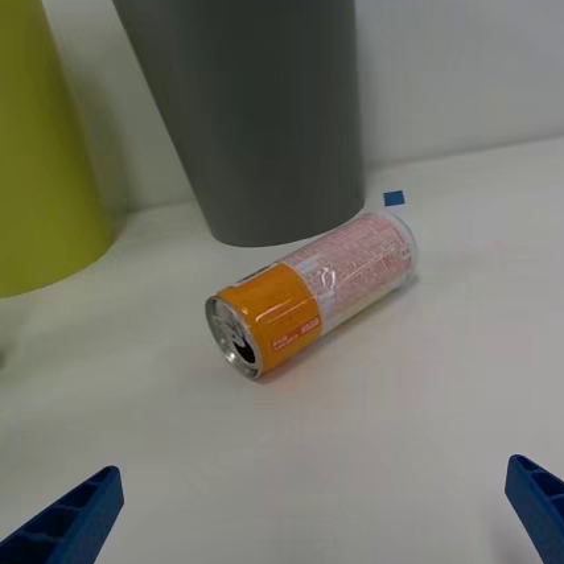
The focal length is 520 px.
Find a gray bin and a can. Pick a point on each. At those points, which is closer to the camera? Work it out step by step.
Gray bin: pixel (251, 56), depth ~ 36.6 cm
Can: pixel (264, 320), depth ~ 27.3 cm
Depths: 27.3 < 36.6
Answer: can
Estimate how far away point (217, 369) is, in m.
0.315
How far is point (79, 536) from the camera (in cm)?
11.8
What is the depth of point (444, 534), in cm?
19.7
